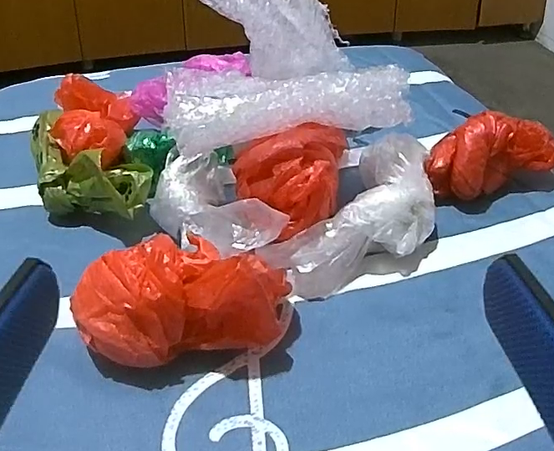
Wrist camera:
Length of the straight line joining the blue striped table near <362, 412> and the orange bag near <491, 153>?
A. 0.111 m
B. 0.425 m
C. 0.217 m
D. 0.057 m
C
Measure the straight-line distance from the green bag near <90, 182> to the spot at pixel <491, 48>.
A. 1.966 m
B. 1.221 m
A
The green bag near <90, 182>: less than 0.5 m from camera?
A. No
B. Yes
B
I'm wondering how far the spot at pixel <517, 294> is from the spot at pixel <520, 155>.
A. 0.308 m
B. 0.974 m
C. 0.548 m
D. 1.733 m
A
